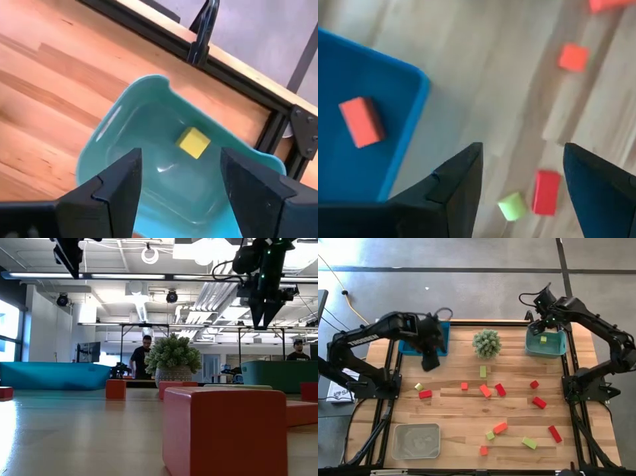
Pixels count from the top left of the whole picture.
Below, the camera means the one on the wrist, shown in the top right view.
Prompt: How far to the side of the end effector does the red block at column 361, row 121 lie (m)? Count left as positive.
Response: 0.195

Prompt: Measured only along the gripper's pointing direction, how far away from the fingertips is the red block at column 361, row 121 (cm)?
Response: 19.3

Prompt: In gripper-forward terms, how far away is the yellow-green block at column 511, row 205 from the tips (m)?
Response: 0.186

